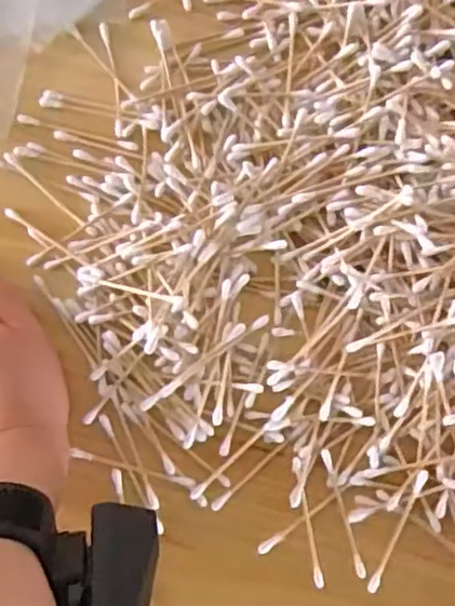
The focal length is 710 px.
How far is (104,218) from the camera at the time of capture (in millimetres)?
418

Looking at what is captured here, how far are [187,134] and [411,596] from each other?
295mm

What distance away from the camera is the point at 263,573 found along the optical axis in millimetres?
394

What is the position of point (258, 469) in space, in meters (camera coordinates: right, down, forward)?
(0.018, 0.095, 0.401)

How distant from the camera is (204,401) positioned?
399mm

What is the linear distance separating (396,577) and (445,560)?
30mm

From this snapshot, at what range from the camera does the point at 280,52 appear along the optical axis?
1.413 feet

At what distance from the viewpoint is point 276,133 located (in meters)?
0.417

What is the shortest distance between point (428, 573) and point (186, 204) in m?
0.250

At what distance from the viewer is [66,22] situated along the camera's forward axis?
43.4cm

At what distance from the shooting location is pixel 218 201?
1.290 ft

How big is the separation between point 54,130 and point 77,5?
7.9cm

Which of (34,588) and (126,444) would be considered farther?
(126,444)

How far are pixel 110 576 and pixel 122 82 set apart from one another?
283 millimetres

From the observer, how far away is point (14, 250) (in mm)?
419

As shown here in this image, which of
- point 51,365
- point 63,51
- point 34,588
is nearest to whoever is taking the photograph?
point 34,588

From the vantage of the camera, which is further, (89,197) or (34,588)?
(89,197)

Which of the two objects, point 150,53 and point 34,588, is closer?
point 34,588

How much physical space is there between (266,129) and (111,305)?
0.139 meters

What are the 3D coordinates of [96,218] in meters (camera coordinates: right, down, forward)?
(-0.077, -0.050, 0.418)

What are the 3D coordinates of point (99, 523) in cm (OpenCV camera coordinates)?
(-5.8, 10.1, 32.1)

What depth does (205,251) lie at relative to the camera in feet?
1.289

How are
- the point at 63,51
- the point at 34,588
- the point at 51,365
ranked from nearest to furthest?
the point at 34,588, the point at 51,365, the point at 63,51
